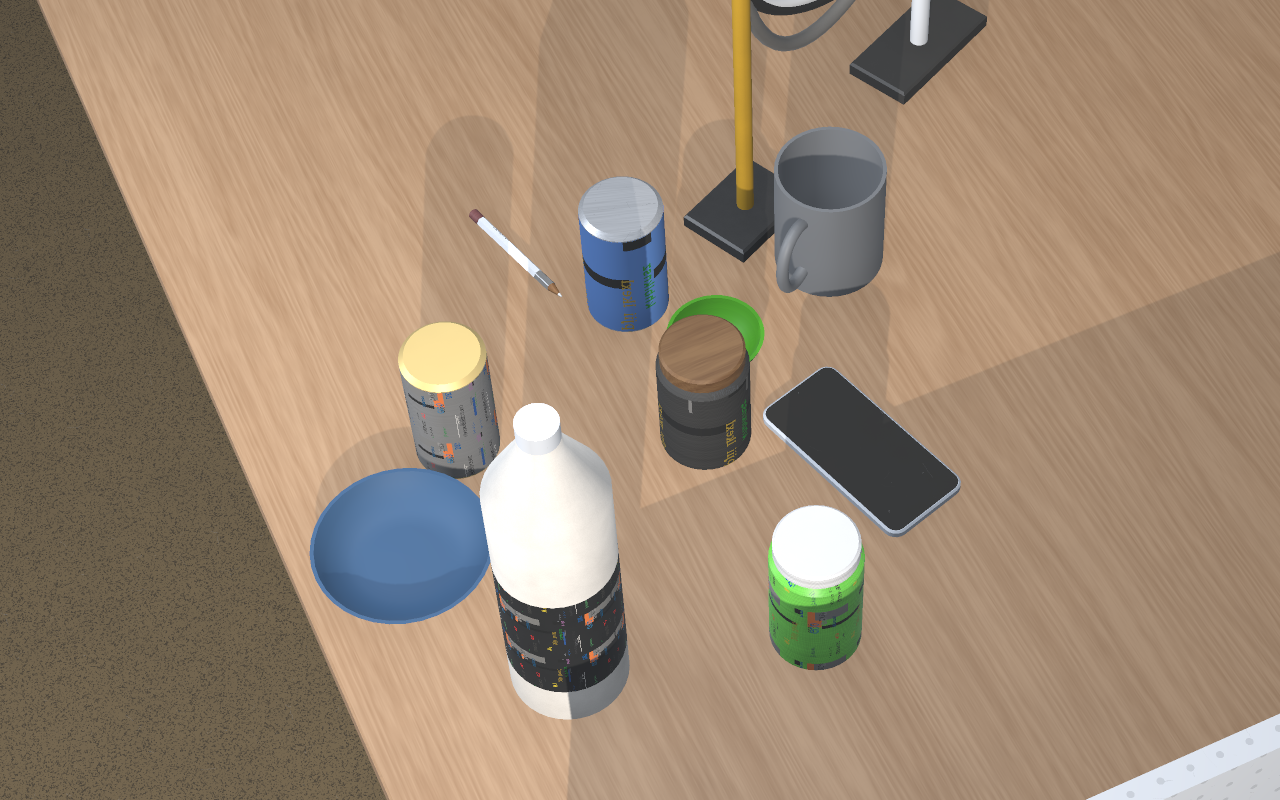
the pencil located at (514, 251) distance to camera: 7.0ft.
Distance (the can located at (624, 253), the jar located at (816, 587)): 1.1ft.
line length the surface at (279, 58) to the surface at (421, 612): 2.0ft.
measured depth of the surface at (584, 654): 6.0ft.
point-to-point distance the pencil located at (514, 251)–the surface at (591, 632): 1.5ft.
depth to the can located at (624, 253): 6.6ft.
